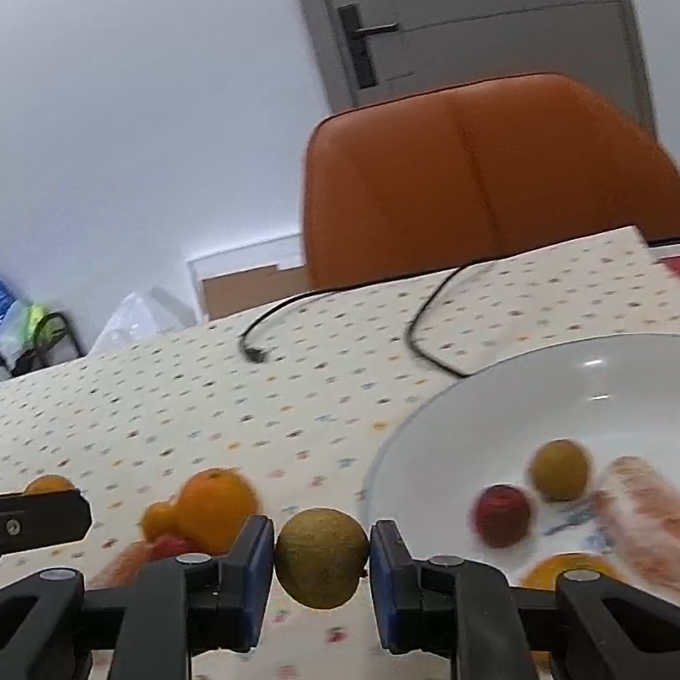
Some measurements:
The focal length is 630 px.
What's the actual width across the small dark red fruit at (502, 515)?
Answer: About 2.5 cm
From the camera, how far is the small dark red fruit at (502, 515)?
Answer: About 23.3 cm
